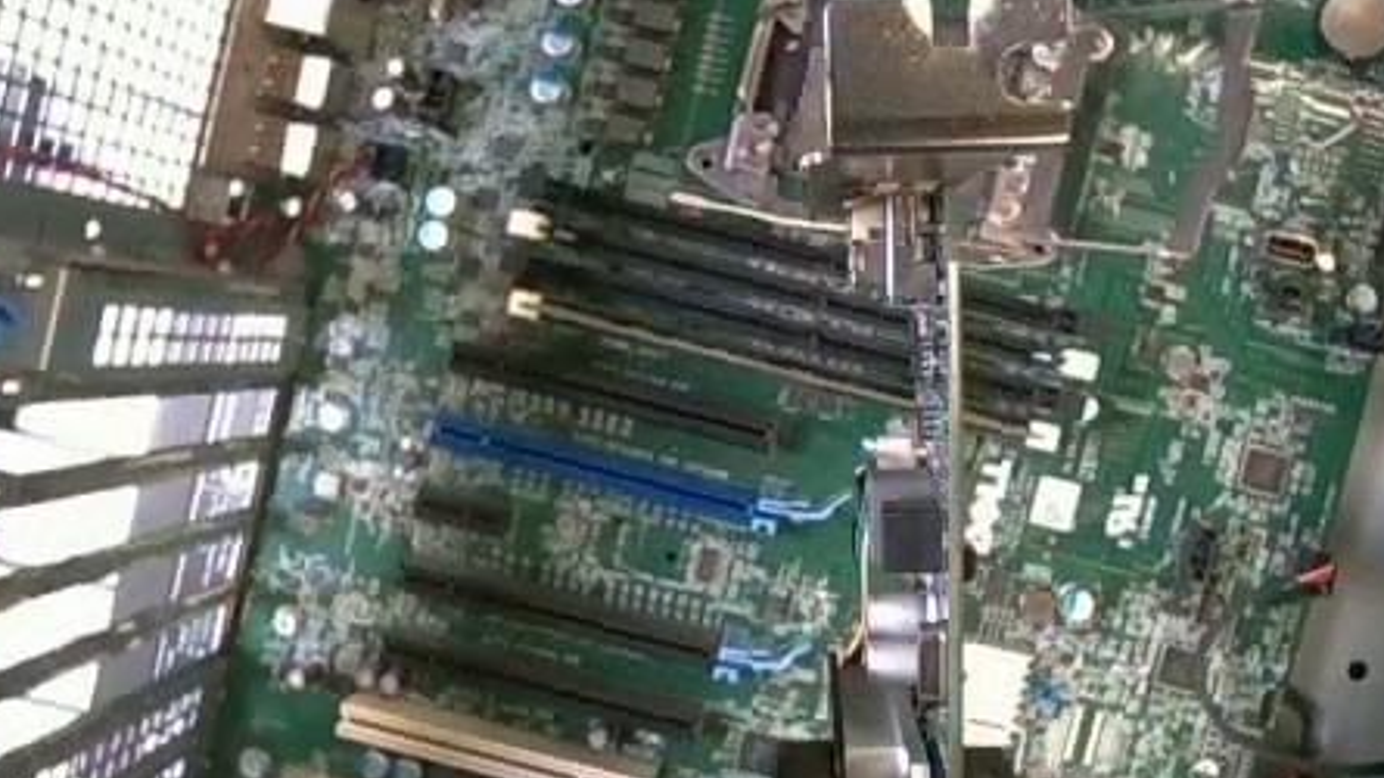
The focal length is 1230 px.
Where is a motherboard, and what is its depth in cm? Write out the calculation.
Location: (548, 611)
Endpoints: (311, 218), (1351, 453)
Size in the image = sqrt((1351 - 311)^2 + (453 - 218)^2) = 1066 px
Real size: about 28.9 cm
Depth = focal length * real size / size in the image = 1230 * 28.9 / 1066 = 33.3 cm
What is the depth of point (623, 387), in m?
0.327
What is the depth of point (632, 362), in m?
0.333
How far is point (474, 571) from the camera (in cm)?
33.6
